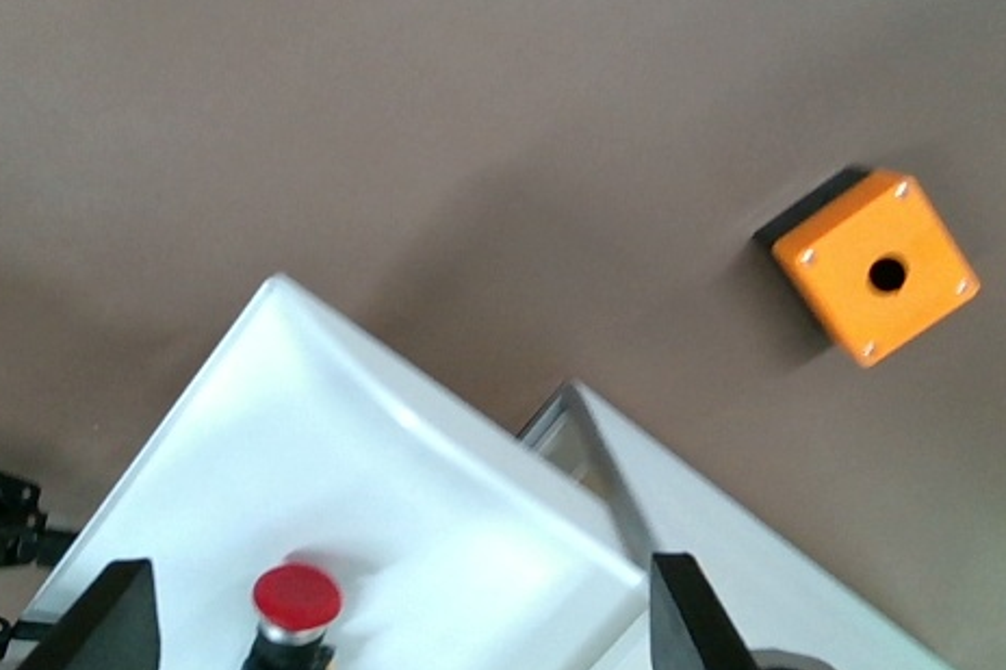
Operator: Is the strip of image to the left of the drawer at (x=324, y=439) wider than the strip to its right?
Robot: no
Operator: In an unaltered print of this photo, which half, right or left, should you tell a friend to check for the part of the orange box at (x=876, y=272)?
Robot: right
